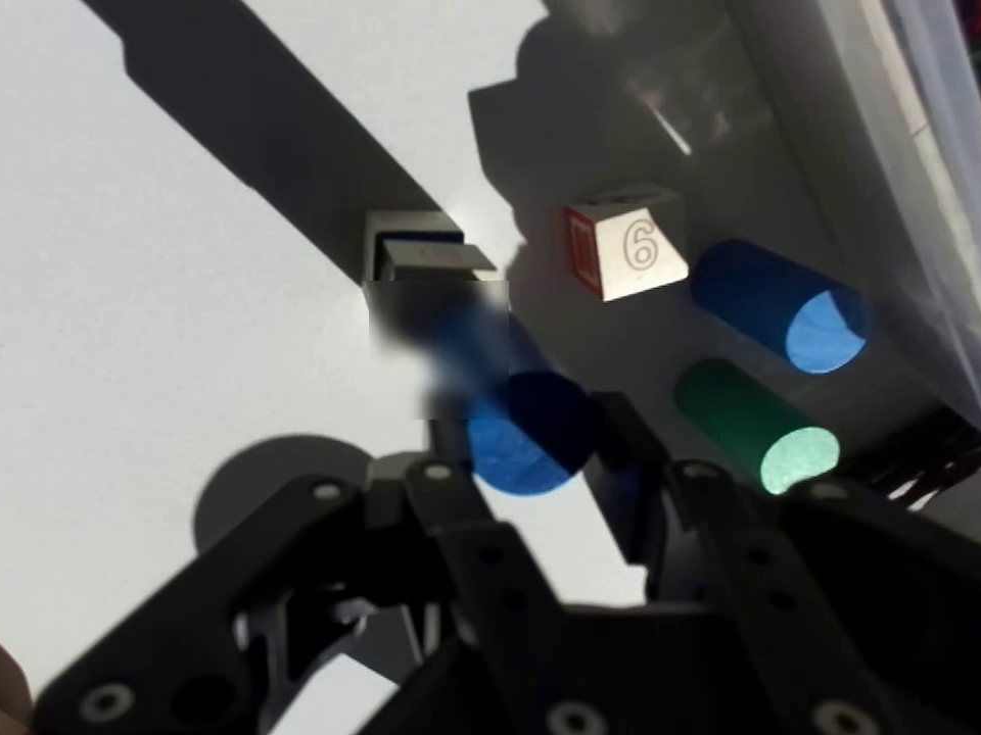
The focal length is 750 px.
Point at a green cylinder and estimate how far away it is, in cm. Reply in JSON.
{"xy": [783, 450], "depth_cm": 25.3}
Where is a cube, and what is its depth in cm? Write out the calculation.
Pixel: (628, 221)
Opposite edges: (615, 189), (640, 291)
Span in pixels = sqrt((640 - 615)^2 + (291 - 189)^2) = 105 px
Real span: about 3.7 cm
Distance = focal length * real span / span in pixels = 750 * 3.7 / 105 = 26.4 cm
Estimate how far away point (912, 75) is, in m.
0.192
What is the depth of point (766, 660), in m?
0.077
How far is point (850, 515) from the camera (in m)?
0.114
